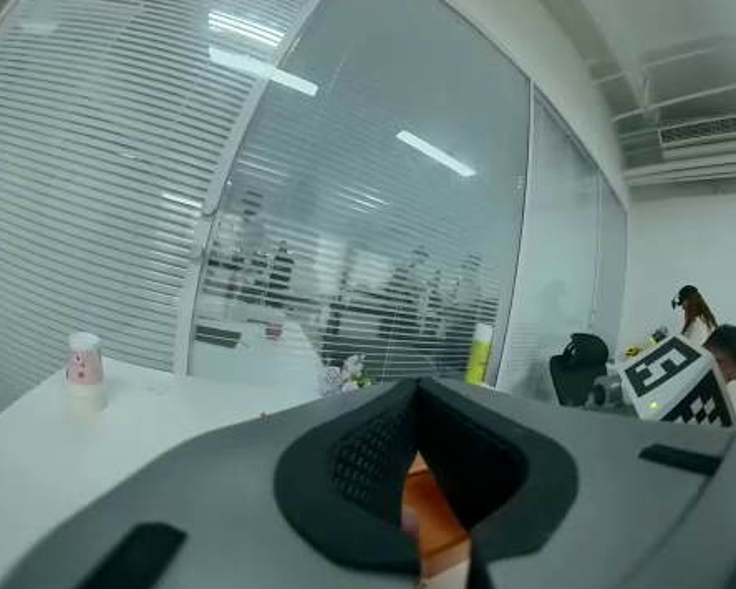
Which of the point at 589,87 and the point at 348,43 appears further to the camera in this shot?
the point at 589,87

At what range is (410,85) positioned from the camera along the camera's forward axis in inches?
25.20

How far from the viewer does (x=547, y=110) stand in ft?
3.18

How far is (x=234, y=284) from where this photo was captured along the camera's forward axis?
1.811 ft

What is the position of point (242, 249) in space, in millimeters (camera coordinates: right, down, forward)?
(-287, -96, 548)

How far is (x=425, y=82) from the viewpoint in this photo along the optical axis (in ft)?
2.16

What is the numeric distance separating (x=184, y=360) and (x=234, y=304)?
171 millimetres

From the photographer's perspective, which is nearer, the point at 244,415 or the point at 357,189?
the point at 244,415

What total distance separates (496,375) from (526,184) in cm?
86.5

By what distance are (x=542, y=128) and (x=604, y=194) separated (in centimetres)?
110.9

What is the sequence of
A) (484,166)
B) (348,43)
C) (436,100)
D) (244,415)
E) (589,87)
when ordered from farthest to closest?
(589,87) → (484,166) → (436,100) → (348,43) → (244,415)

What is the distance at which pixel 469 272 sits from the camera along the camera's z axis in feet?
2.74

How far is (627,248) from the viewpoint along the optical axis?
1.81 meters

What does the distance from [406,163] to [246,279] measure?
1.792 ft

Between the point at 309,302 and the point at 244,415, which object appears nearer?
the point at 244,415

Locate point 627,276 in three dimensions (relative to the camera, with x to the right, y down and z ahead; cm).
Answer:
(274.9, -11.0, 183.4)

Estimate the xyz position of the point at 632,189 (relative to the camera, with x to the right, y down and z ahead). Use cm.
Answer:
(304.3, -114.6, 177.6)

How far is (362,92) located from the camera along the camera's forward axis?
589mm

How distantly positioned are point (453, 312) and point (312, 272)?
0.49m

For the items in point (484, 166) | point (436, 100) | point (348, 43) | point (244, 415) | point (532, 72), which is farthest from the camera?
point (532, 72)

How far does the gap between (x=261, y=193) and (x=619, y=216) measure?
290.9 centimetres

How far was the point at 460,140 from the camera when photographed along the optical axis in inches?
29.31

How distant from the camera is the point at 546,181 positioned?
3.249 feet
